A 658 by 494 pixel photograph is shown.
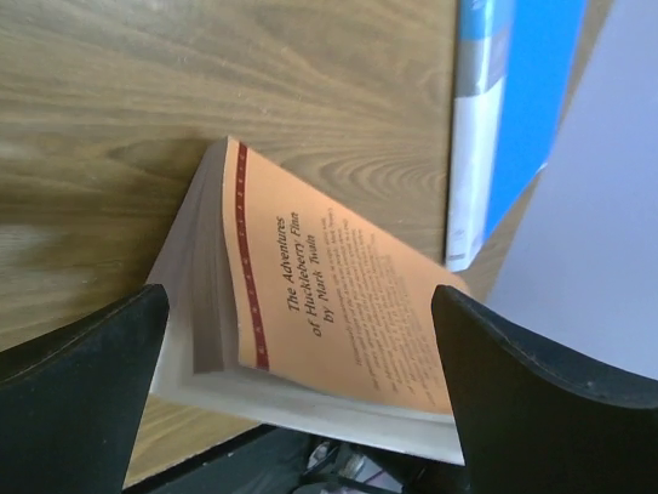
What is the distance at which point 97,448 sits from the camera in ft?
0.34

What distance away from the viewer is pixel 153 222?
20.0cm

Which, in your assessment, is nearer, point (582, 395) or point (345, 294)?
point (582, 395)

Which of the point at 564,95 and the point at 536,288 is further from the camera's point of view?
the point at 536,288

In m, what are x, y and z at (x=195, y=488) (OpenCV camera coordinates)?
(-0.088, 0.159, 0.312)

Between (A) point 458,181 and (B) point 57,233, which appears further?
(A) point 458,181

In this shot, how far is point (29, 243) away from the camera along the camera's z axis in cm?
16.4

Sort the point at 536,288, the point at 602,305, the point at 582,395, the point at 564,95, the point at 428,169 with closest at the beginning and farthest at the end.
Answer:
the point at 582,395 → the point at 428,169 → the point at 564,95 → the point at 602,305 → the point at 536,288

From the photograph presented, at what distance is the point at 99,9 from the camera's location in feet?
0.49

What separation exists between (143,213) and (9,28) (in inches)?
3.16

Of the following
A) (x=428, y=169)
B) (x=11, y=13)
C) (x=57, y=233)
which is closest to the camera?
(x=11, y=13)

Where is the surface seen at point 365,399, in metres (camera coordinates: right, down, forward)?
(0.012, 0.050, 0.155)

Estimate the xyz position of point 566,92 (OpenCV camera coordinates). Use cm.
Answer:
(28.8, -18.7, 57.3)

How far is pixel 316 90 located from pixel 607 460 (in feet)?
0.71

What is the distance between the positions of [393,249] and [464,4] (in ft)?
0.60

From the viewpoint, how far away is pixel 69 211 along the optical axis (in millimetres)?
171

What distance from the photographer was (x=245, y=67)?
0.20m

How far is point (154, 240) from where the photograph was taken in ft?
0.67

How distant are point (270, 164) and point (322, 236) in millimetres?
39

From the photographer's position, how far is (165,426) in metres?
0.26

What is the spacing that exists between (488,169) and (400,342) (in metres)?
0.28

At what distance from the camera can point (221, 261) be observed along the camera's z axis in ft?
0.51

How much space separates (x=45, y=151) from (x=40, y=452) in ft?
0.36
